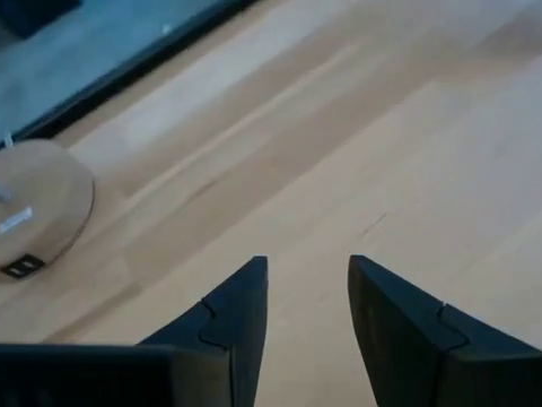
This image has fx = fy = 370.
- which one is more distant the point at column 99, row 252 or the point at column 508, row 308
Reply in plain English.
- The point at column 99, row 252, I'd say.
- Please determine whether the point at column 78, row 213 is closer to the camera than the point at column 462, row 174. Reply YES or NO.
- NO
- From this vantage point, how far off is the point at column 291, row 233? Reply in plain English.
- I'd say 0.289 meters.
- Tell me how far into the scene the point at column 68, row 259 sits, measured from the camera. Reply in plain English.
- It's roughly 0.316 meters from the lens.
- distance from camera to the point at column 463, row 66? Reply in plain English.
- 0.342 meters, roughly.
